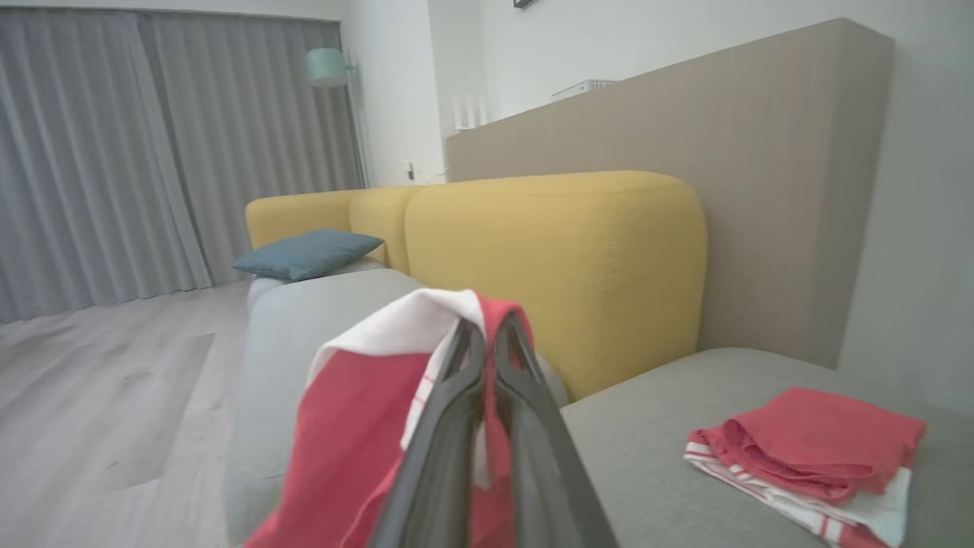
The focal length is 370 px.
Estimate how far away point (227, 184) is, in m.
3.014
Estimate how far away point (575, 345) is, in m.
0.716
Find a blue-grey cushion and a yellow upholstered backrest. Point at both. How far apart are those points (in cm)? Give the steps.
Blue-grey cushion: at (302, 257), depth ≈ 150.3 cm
Yellow upholstered backrest: at (580, 244), depth ≈ 65.8 cm
Offset in the image plane ≈ 91.9 cm
Depth offset = 150.3 - 65.8 = 84.5 cm
Total distance = sqrt(offset in the image plane^2 + depth offset^2) = sqrt(91.9^2 + 84.5^2) = 124.8 cm
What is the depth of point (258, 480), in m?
0.479
